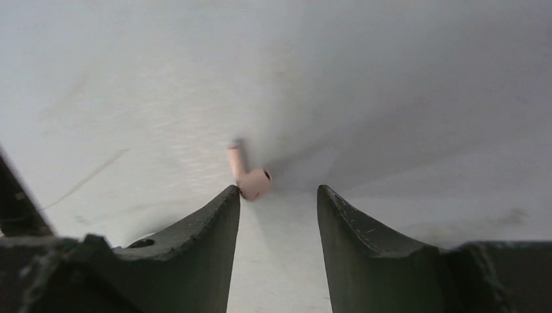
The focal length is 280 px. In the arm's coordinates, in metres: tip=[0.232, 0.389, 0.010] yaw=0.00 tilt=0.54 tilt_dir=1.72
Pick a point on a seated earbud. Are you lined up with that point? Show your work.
Seated earbud: pixel (254, 182)
Where the gripper would land: (277, 188)
Offset right in the picture ~ -0.012 m
Offset up in the picture ~ 0.004 m
Picture right, in the arm's axes = (cos(yaw), sin(yaw)) = (cos(0.00), sin(0.00)) = (1.000, 0.000)
Picture up, in the arm's axes = (-sin(yaw), cos(yaw)) = (0.000, 1.000)
Move = offset right * picture right + offset up * picture up = -0.012 * (1.000, 0.000) + 0.004 * (0.000, 1.000) = (-0.012, 0.004) m
Target = tip + move = (0.232, 0.389) + (-0.012, 0.004) = (0.220, 0.393) m
Length of the move = sqrt((-0.012)**2 + 0.004**2) = 0.013 m
Lined up (within 0.02 m)? 0.013 < 0.02, so yes
